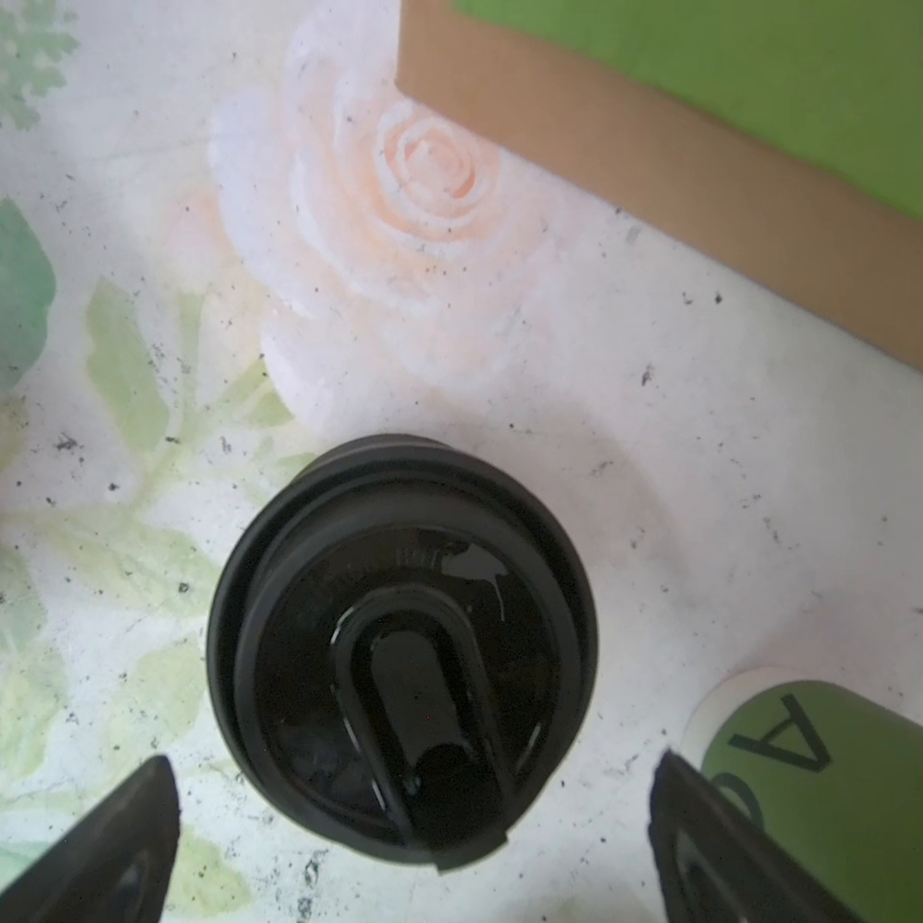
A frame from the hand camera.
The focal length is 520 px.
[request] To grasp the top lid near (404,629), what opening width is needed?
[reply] 8.8 cm
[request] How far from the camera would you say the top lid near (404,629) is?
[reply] 10.6 cm
